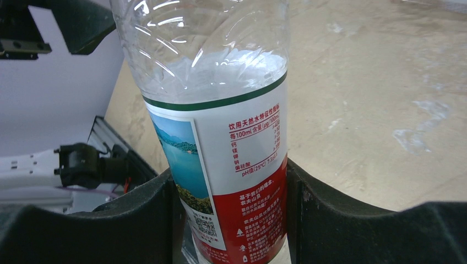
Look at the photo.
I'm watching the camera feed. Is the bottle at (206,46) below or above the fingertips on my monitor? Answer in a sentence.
The bottle at (206,46) appears above the fingertips in the image.
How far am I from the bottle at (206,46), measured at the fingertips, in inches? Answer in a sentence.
The Euclidean distance from the gripper fingertips to the bottle at (206,46) is 3.5 in.
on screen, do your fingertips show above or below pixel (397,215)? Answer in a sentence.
The fingertips appear above pixel (397,215) in the photo.
